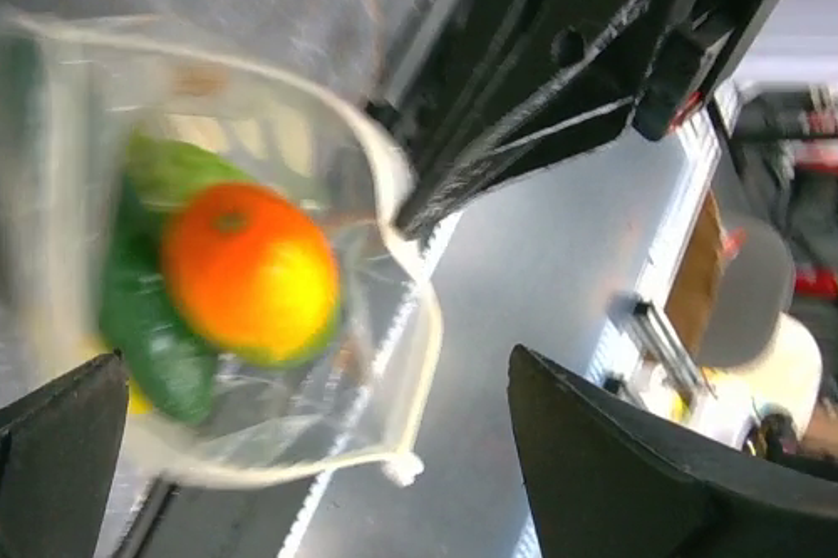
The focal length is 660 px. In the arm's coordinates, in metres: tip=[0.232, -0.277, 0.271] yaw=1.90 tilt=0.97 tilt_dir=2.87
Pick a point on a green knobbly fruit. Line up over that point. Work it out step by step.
Green knobbly fruit: at (151, 330)
Where the gripper would land: (101, 298)
Error right in the image ≈ 0.015 m
Error up in the image ≈ -0.012 m
Image right, in the arm's axes = (cos(yaw), sin(yaw)) = (cos(1.90), sin(1.90)) = (-0.323, 0.946)
Image up, in the arm's axes = (-sin(yaw), cos(yaw)) = (-0.946, -0.323)
Move = error right × image right + error up × image up = 0.015 × (-0.323, 0.946) + (-0.012) × (-0.946, -0.323) = (0.007, 0.018) m
New position = tip + move = (0.232, -0.277) + (0.007, 0.018) = (0.239, -0.259) m
Distance to move = √(0.007² + 0.018²) = 0.019 m
Lined up to begin with (within 0.02 m)? 0.019 < 0.02, so yes
